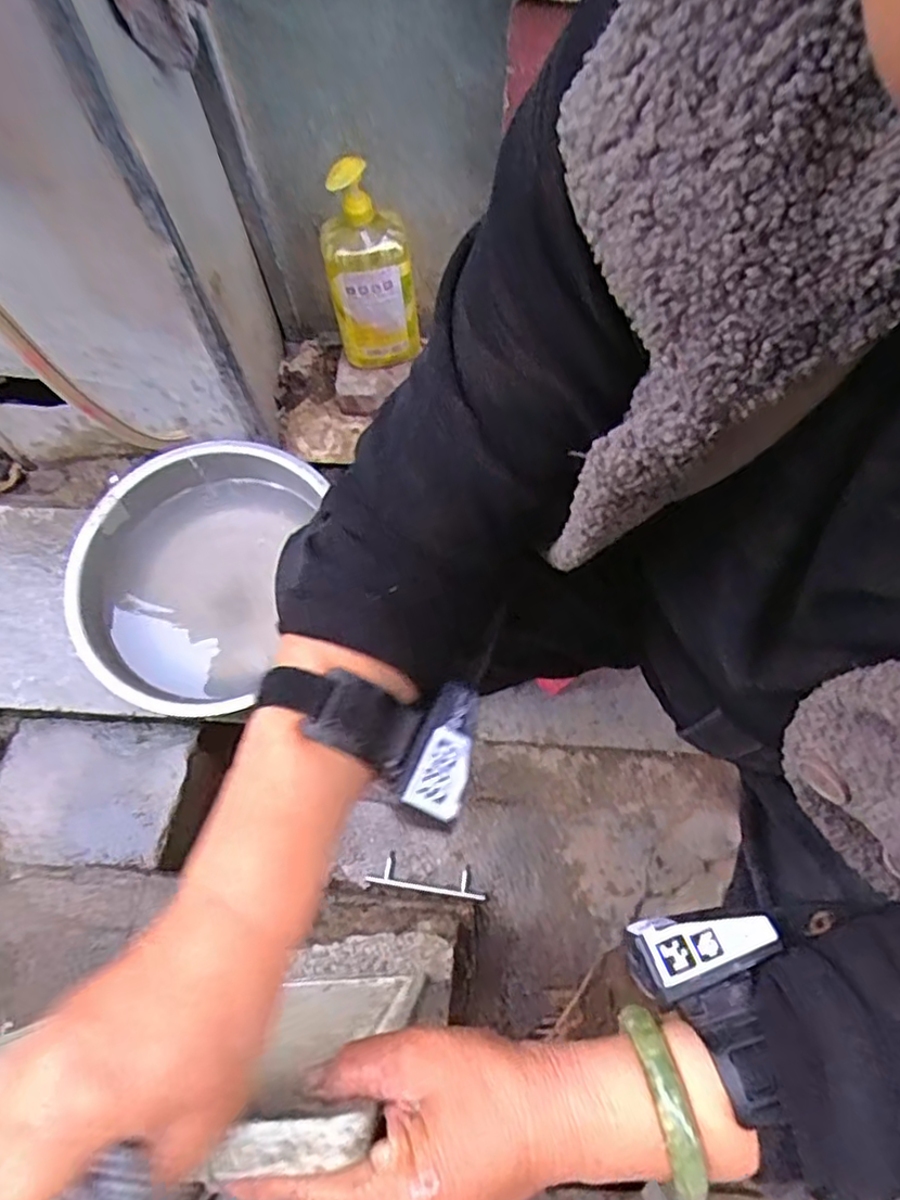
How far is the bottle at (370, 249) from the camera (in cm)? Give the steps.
Edges: (345, 155), (389, 367)
True size: about 27.8 cm
Size in the image = sqrt((389 - 345)^2 + (367 - 155)^2) = 217 px
Focal length: about 700 px
Distance from the camera = focal length * true size / size in the image = 700 * 27.8 / 217 = 89.7 cm
